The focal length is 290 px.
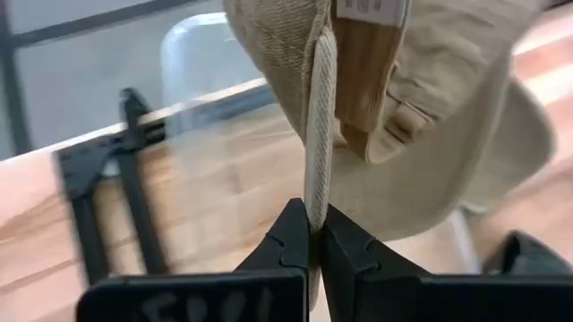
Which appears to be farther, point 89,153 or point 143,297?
point 89,153

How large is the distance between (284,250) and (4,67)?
6.376 ft

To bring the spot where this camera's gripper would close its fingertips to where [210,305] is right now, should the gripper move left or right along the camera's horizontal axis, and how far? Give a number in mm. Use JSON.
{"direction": "left", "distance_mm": 20}

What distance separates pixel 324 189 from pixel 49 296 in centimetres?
34.9

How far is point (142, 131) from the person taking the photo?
1.113 feet

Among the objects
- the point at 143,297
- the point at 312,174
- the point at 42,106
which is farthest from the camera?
the point at 42,106

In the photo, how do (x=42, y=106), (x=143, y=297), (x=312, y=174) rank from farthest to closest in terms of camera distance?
(x=42, y=106)
(x=312, y=174)
(x=143, y=297)

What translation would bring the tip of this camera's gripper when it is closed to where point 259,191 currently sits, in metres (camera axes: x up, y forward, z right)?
(-0.015, 0.239, -0.046)

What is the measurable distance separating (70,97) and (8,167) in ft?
4.166

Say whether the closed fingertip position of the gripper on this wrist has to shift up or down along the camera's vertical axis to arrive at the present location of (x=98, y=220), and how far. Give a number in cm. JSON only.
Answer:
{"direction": "down", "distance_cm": 4.4}

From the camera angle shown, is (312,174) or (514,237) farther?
(514,237)

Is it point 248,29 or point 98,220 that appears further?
point 98,220

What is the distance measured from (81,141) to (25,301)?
0.560 ft

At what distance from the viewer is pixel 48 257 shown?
0.995ft

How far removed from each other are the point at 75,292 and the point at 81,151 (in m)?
0.149

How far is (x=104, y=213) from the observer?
323 mm

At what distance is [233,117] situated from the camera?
379 mm

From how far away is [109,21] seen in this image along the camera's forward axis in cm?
154.9

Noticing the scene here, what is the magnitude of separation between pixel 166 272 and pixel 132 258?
0.136 ft

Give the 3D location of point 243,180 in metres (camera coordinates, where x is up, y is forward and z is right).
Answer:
(-0.021, 0.352, -0.056)

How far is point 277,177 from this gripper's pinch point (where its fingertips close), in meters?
0.248

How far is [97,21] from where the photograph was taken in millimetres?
1543

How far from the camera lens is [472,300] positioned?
0.037 m

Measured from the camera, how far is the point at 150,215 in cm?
31.8

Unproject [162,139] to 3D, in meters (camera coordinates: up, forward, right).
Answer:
(0.029, 0.355, -0.156)

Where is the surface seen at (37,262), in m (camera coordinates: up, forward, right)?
(-0.104, 0.301, -0.265)

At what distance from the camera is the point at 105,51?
1470 millimetres
